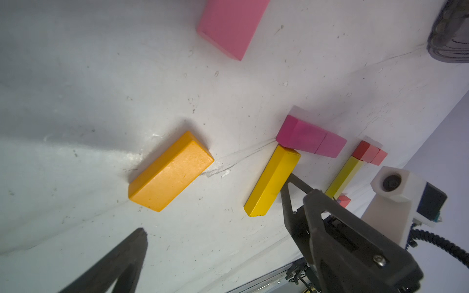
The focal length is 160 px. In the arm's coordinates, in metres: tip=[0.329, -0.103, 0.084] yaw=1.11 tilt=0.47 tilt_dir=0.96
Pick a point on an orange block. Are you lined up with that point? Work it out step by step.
Orange block: pixel (171, 171)
Going straight down, the gripper lands at: (201, 178)
Offset right in the image ≈ -0.021 m
Offset up in the image ≈ 0.015 m
Image right, in the arm's axes = (cos(yaw), sin(yaw)) = (cos(1.11), sin(1.11)) = (0.445, 0.896)
Image up, in the arm's axes = (-sin(yaw), cos(yaw)) = (-0.896, 0.445)
Move = offset right × image right + offset up × image up = -0.021 × (0.445, 0.896) + 0.015 × (-0.896, 0.445) = (-0.023, -0.012) m
Goal = tip + move = (0.329, -0.103) + (-0.023, -0.012) = (0.306, -0.115) m
Distance to move = √((-0.023)² + (-0.012)²) = 0.026 m
Lined up (within 0.02 m)? 0.026 ≥ 0.02, so no
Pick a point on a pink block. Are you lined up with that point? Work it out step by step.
Pink block: pixel (232, 25)
Going straight down, the gripper lands at: (201, 178)
Offset right in the image ≈ 0.027 m
Offset up in the image ≈ 0.098 m
Image right, in the arm's axes = (cos(yaw), sin(yaw)) = (cos(1.11), sin(1.11)) = (0.445, 0.896)
Image up, in the arm's axes = (-sin(yaw), cos(yaw)) = (-0.896, 0.445)
Move = offset right × image right + offset up × image up = 0.027 × (0.445, 0.896) + 0.098 × (-0.896, 0.445) = (-0.076, 0.068) m
Goal = tip + move = (0.329, -0.103) + (-0.076, 0.068) = (0.253, -0.035) m
Distance to move = √((-0.076)² + 0.068²) = 0.102 m
Lined up (within 0.02 m)? 0.102 ≥ 0.02, so no
